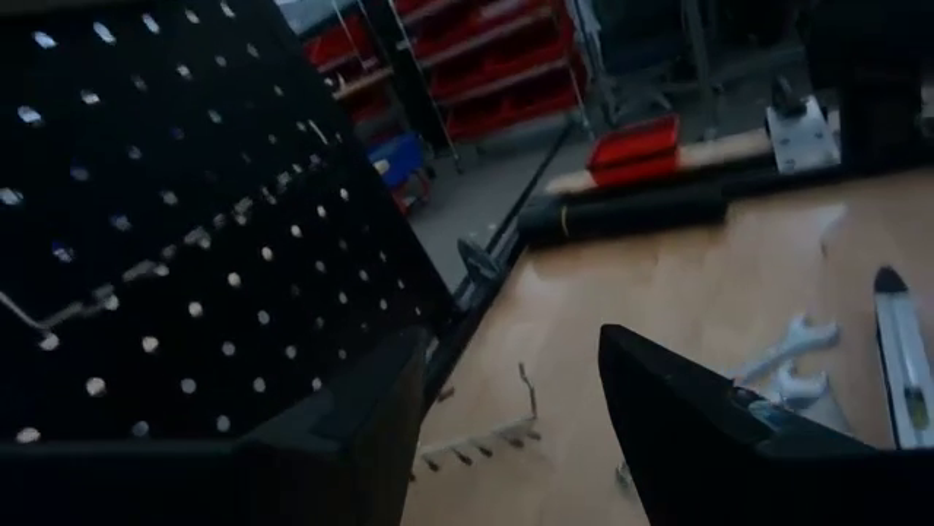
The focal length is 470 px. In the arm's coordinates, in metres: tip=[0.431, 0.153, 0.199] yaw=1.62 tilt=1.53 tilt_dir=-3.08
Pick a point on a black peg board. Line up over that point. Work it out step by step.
Black peg board: at (215, 265)
Spot straight below the gripper: below the picture
Error right in the picture ≈ -0.184 m
Error up in the picture ≈ 0.188 m
Picture right, in the arm's axes = (cos(yaw), sin(yaw)) = (cos(1.62), sin(1.62)) = (-0.049, 0.999)
Picture up, in the arm's axes = (-sin(yaw), cos(yaw)) = (-0.999, -0.049)
Move = error right × picture right + error up × picture up = -0.184 × (-0.049, 0.999) + 0.188 × (-0.999, -0.049) = (-0.179, -0.193) m
Goal = tip + move = (0.431, 0.153) + (-0.179, -0.193) = (0.252, -0.040) m
Length of the move = √((-0.179)² + (-0.193)²) = 0.263 m
Lined up to begin with (within 0.02 m)? 0.263 ≥ 0.02, so no
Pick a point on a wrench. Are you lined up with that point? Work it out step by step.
Wrench: at (806, 338)
Spot straight below the gripper: below the picture
Error right in the picture ≈ 0.161 m
Error up in the picture ≈ 0.176 m
Picture right, in the arm's axes = (cos(yaw), sin(yaw)) = (cos(1.62), sin(1.62)) = (-0.049, 0.999)
Picture up, in the arm's axes = (-sin(yaw), cos(yaw)) = (-0.999, -0.049)
Move = error right × picture right + error up × picture up = 0.161 × (-0.049, 0.999) + 0.176 × (-0.999, -0.049) = (-0.184, 0.152) m
Goal = tip + move = (0.431, 0.153) + (-0.184, 0.152) = (0.247, 0.305) m
Length of the move = √((-0.184)² + 0.152²) = 0.239 m
Lined up (within 0.02 m)? 0.239 ≥ 0.02, so no
